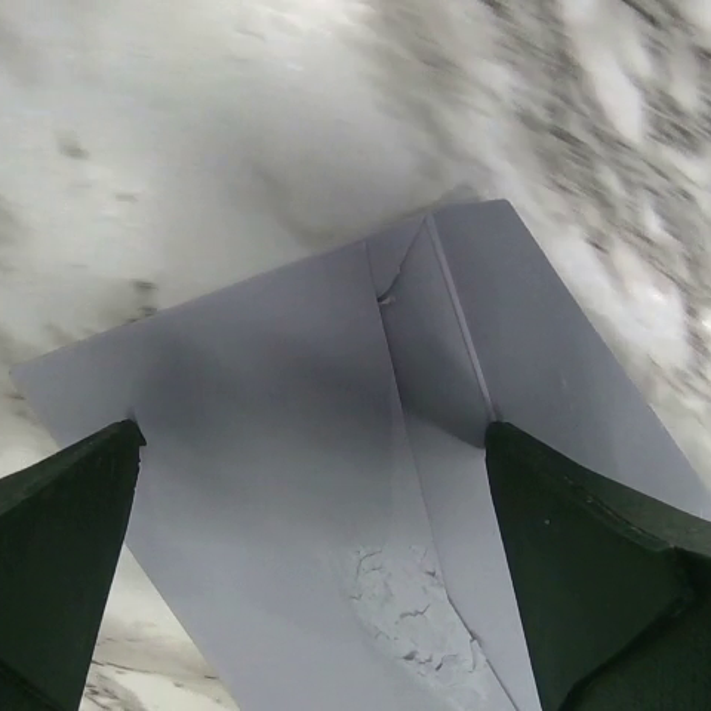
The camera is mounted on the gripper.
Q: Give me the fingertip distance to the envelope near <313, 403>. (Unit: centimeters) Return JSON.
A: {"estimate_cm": 1.1}
